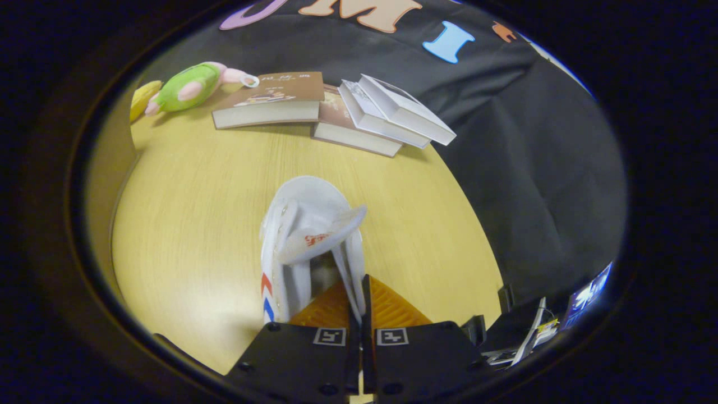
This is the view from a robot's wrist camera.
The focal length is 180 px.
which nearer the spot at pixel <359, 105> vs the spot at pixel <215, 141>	the spot at pixel <215, 141>
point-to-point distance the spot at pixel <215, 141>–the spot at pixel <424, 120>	35cm
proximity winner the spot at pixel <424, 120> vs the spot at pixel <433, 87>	the spot at pixel <424, 120>
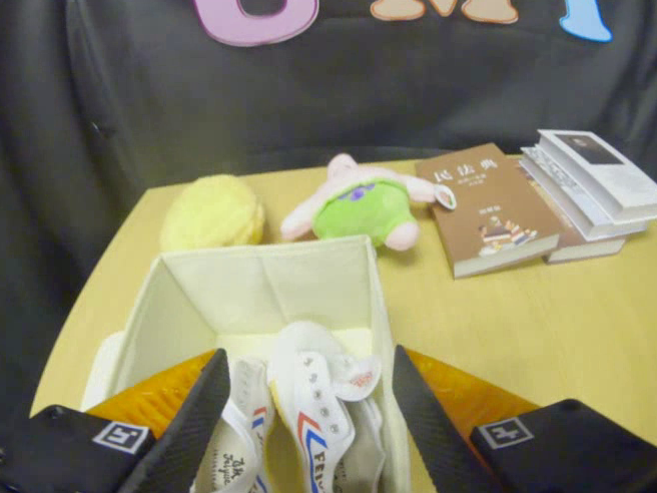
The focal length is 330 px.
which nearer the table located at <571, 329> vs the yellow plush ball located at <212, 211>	the table
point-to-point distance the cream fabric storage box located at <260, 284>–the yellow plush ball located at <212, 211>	21cm
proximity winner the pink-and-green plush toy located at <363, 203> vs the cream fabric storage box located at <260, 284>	the cream fabric storage box
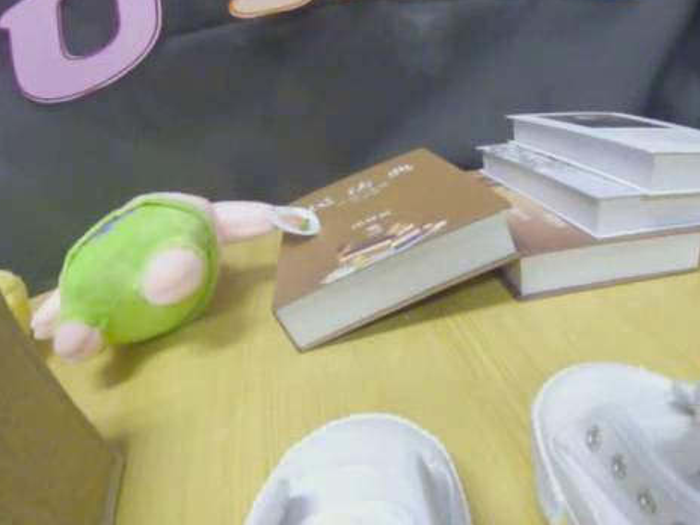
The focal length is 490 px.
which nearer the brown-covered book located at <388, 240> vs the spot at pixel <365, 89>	the brown-covered book located at <388, 240>
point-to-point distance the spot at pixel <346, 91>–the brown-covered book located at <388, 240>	49cm
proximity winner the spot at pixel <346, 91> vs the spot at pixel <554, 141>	the spot at pixel <554, 141>
